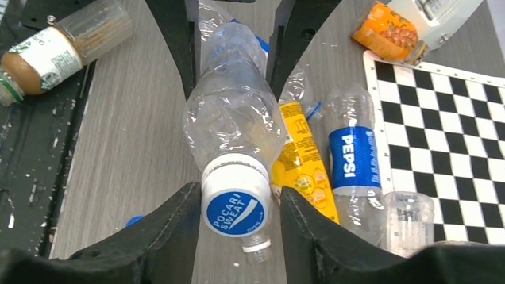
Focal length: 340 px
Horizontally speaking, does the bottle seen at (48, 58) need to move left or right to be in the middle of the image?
Right.
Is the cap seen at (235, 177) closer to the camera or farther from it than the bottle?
Closer.
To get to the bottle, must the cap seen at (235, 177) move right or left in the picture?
Left.
